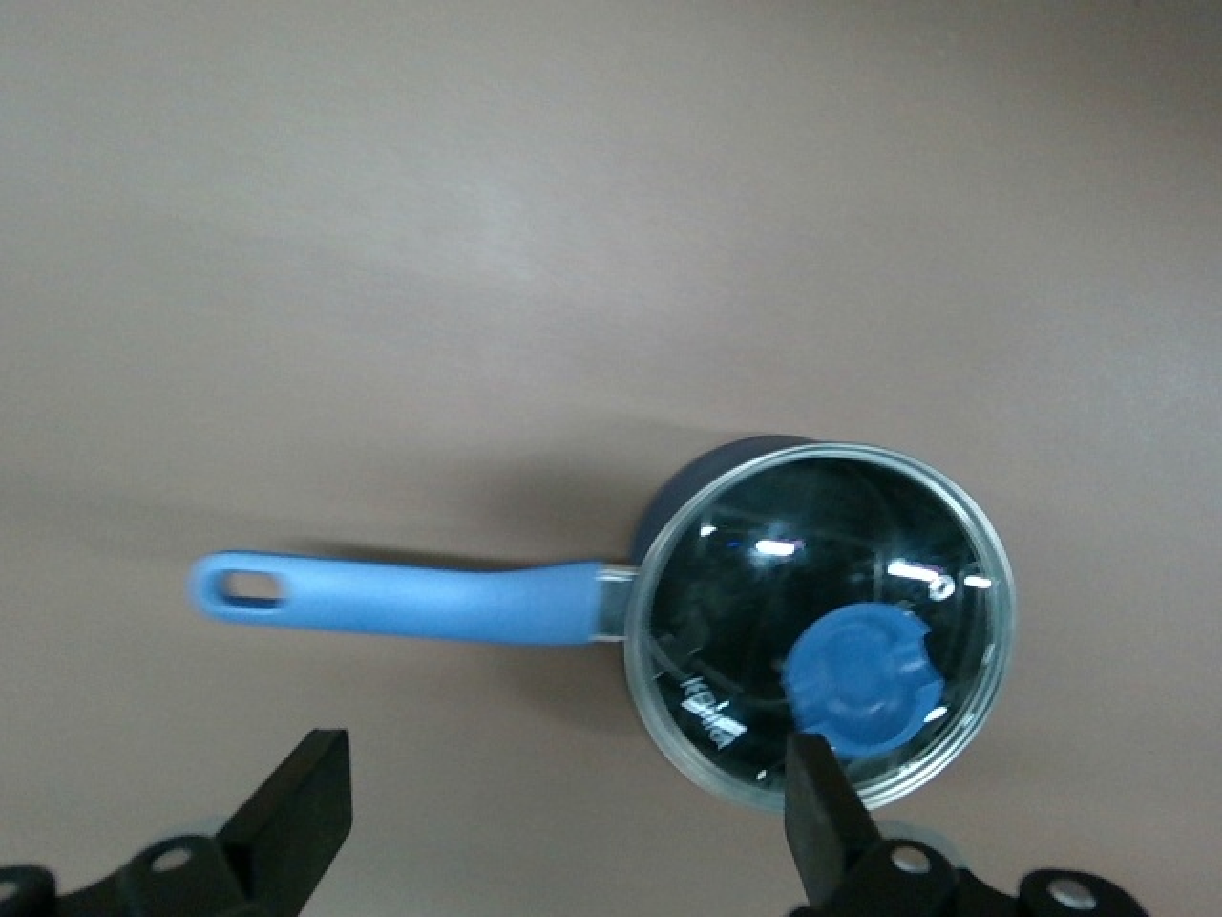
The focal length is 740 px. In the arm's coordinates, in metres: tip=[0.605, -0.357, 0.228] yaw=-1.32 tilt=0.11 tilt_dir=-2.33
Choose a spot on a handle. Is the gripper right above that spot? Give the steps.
Handle: pixel (545, 606)
Going straight down, the gripper lands at: (571, 501)
Offset right in the image ≈ -0.012 m
Offset up in the image ≈ -0.026 m
Image right, in the arm's axes = (cos(yaw), sin(yaw)) = (cos(-1.32), sin(-1.32)) = (0.248, -0.969)
Image up, in the arm's axes = (-sin(yaw), cos(yaw)) = (0.969, 0.248)
Move = offset right · image right + offset up · image up = -0.012 · (0.248, -0.969) + (-0.026) · (0.969, 0.248) = (-0.028, 0.005) m
New position = tip + move = (0.605, -0.357) + (-0.028, 0.005) = (0.577, -0.352) m
Distance to move = √((-0.028)² + 0.005²) = 0.028 m
Lined up (within 0.02 m)? 0.028 ≥ 0.02, so no
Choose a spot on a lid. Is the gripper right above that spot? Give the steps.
Lid: pixel (825, 593)
Going straight down, the gripper lands at: (571, 501)
Offset right in the image ≈ 0.111 m
Offset up in the image ≈ -0.024 m
Image right, in the arm's axes = (cos(yaw), sin(yaw)) = (cos(-1.32), sin(-1.32)) = (0.248, -0.969)
Image up, in the arm's axes = (-sin(yaw), cos(yaw)) = (0.969, 0.248)
Move = offset right · image right + offset up · image up = 0.111 · (0.248, -0.969) + (-0.024) · (0.969, 0.248) = (0.004, -0.114) m
New position = tip + move = (0.605, -0.357) + (0.004, -0.114) = (0.609, -0.471) m
Distance to move = √(0.004² + (-0.114)²) = 0.114 m
Lined up (within 0.02 m)? 0.114 ≥ 0.02, so no
